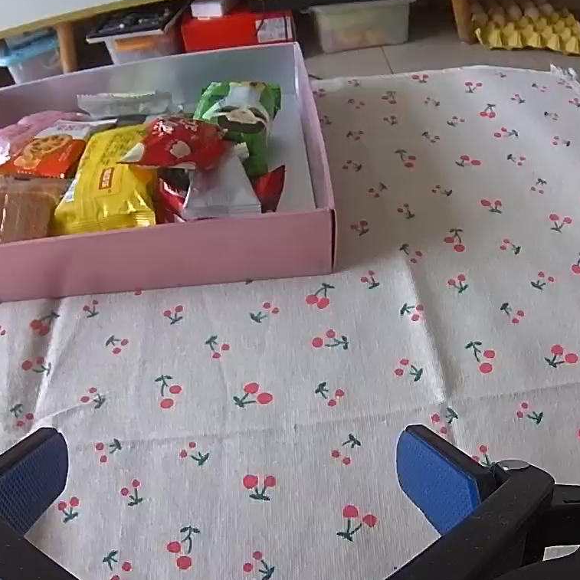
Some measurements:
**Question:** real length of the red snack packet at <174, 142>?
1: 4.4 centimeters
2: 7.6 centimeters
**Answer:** 1

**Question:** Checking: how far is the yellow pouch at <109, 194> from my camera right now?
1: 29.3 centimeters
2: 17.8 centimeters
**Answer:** 1

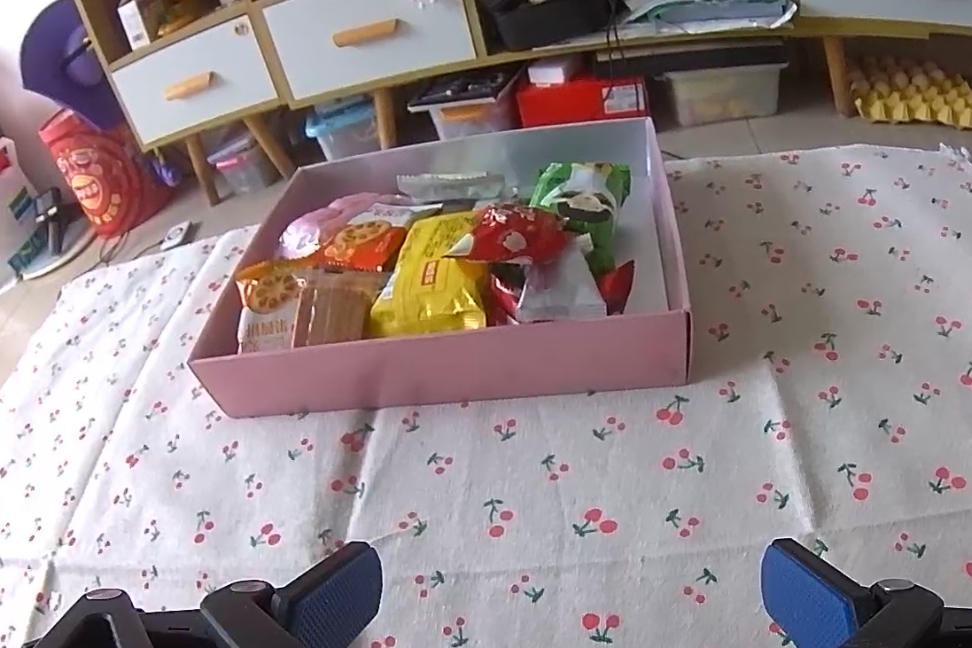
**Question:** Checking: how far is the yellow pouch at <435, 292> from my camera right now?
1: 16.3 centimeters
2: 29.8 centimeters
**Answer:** 2

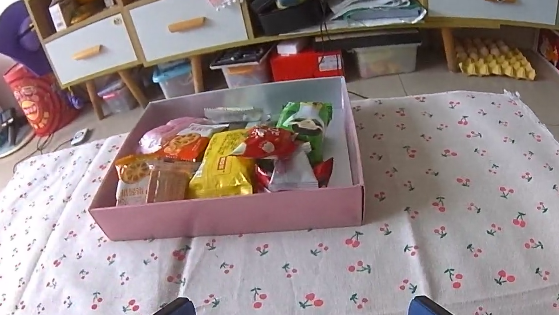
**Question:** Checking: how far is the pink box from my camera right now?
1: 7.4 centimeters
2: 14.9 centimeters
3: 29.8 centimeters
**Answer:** 3

